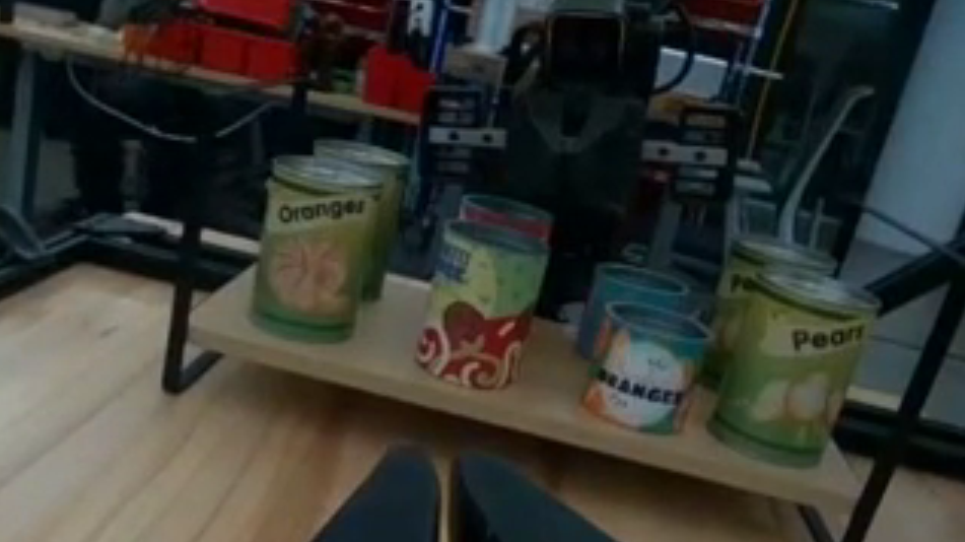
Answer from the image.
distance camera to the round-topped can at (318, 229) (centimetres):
57.5
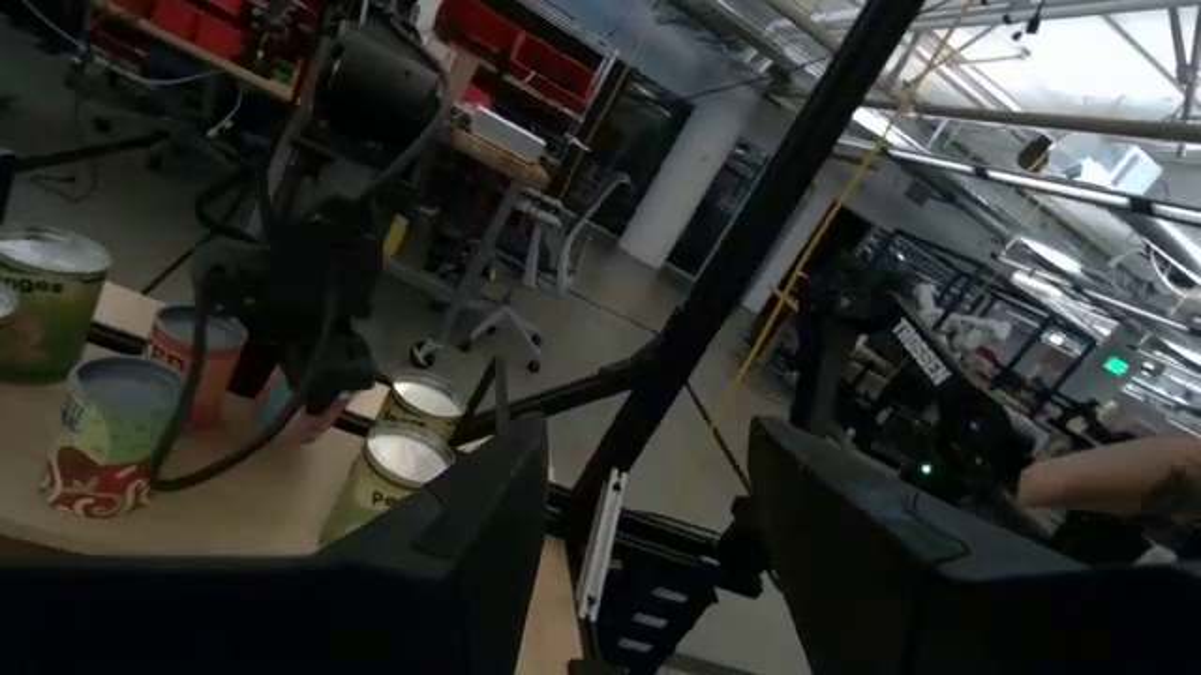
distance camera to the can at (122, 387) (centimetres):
37.9
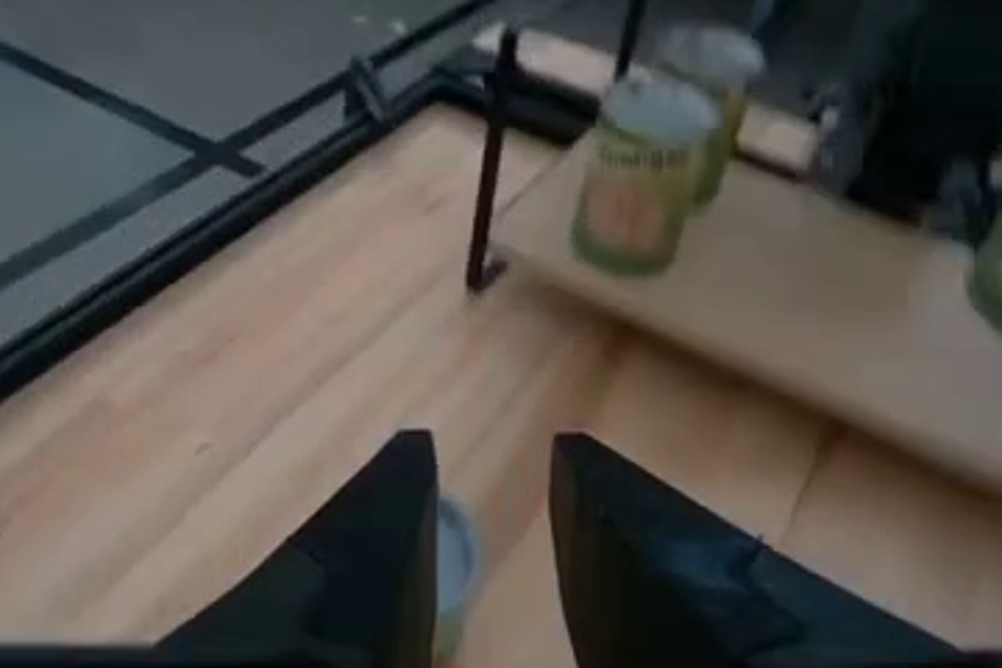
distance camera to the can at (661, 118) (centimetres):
50.3
